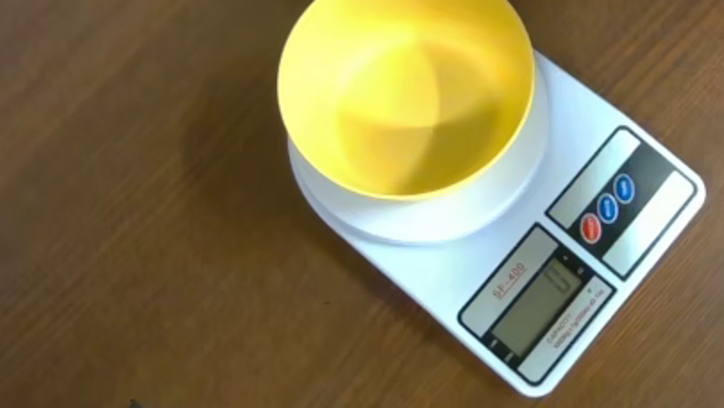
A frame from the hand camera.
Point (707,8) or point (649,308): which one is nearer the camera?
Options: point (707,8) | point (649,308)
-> point (649,308)
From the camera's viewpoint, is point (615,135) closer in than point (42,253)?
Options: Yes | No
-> Yes
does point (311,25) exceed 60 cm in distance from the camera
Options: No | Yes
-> No
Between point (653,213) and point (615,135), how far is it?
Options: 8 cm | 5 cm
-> 5 cm
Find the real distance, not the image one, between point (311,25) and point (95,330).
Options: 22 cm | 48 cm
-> 22 cm
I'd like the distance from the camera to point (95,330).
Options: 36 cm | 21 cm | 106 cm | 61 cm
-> 36 cm
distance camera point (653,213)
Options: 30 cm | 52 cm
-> 30 cm
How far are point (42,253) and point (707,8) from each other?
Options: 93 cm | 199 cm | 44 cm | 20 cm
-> 44 cm
